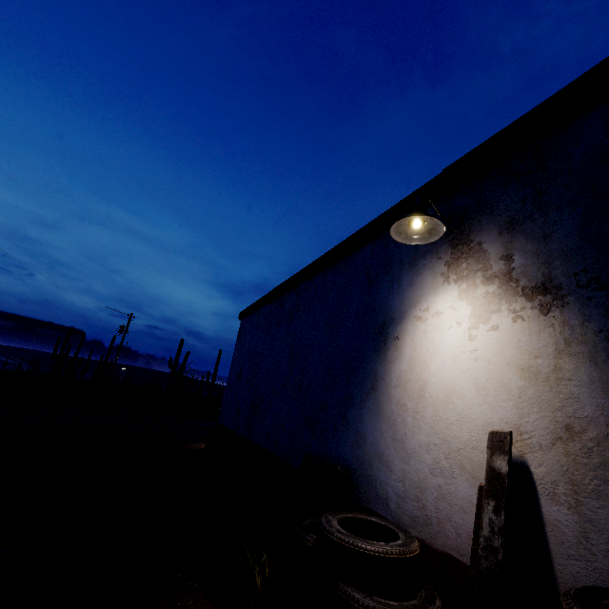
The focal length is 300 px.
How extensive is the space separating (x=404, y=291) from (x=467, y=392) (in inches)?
51.1

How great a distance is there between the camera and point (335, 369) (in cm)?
420

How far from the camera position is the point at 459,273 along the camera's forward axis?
281 centimetres

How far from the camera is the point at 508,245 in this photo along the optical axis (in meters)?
2.46

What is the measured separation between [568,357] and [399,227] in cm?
158

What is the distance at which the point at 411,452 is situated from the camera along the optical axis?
2.73 meters

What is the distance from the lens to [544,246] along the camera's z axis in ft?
7.23

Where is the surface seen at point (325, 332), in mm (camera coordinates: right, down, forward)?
(333, 436, 4730)

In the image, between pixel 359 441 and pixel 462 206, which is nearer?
pixel 462 206

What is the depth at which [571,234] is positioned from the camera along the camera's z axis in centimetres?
207

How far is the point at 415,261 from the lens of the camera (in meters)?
3.38

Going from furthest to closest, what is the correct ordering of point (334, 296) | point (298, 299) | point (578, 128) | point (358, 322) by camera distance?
point (298, 299)
point (334, 296)
point (358, 322)
point (578, 128)

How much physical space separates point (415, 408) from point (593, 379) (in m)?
1.35

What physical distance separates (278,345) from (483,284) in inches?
176

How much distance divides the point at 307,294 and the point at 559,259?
4.03 meters

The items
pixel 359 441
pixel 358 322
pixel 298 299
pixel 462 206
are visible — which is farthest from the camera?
pixel 298 299

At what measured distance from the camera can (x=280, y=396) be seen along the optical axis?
5.59 metres

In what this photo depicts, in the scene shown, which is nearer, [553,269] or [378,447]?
[553,269]

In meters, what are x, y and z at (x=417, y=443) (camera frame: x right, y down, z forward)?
(1.00, 1.24, 2.70)

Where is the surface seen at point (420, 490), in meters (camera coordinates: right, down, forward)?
(0.97, 1.56, 2.55)

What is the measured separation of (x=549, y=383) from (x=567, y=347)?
25 cm

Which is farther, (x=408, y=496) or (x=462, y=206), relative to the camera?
(x=462, y=206)

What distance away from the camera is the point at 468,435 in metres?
2.32
